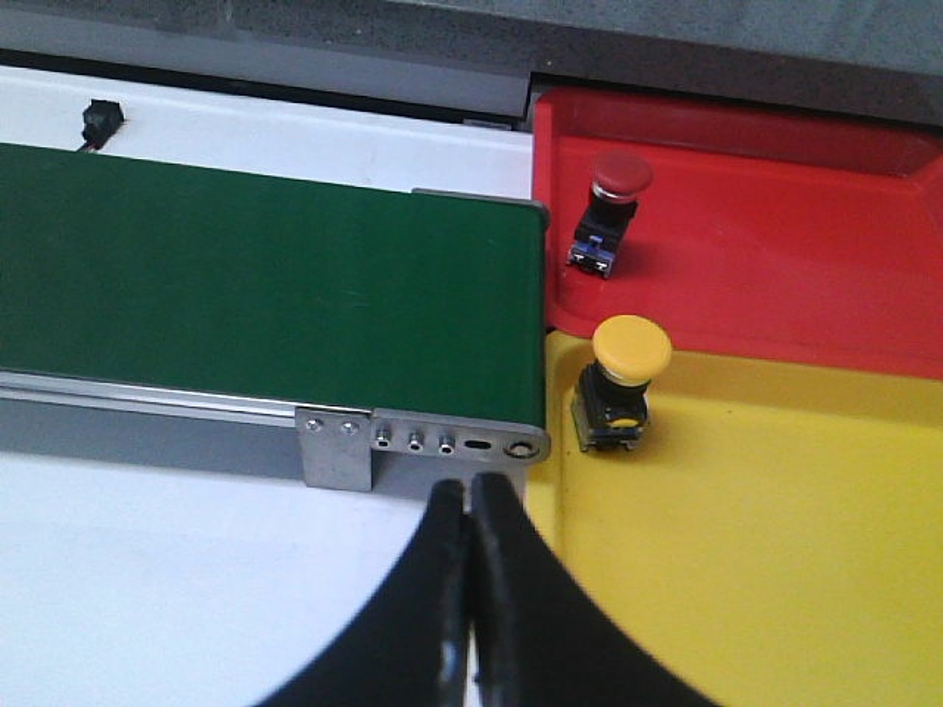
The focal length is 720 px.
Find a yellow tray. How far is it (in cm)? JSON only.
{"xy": [761, 544], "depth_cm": 36.7}
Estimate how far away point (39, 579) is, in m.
0.327
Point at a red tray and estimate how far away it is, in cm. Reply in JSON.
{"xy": [784, 242], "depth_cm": 52.0}
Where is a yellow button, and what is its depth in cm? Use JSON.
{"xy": [629, 345], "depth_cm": 34.6}
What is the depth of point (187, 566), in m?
0.337
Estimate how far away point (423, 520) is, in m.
0.097
